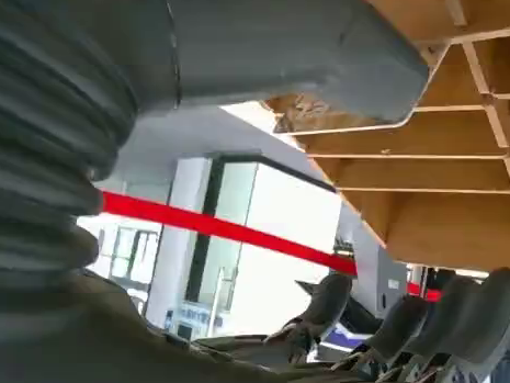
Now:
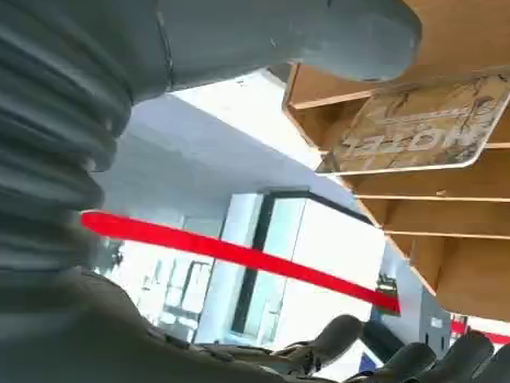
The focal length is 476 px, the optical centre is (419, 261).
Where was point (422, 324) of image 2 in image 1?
[379, 286]
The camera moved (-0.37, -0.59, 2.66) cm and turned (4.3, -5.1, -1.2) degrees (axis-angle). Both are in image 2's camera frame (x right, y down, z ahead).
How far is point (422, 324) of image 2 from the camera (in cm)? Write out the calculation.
Same point in image 1: (379, 286)
Lens distortion: small
With the camera's turn undone = (379, 286) rotated by (-4.3, 5.1, 1.2) degrees = (420, 321)
Parallax in y = 321 − 324 = -3 px, too small to triangulate
Estimated depth ≈ 155.9 cm
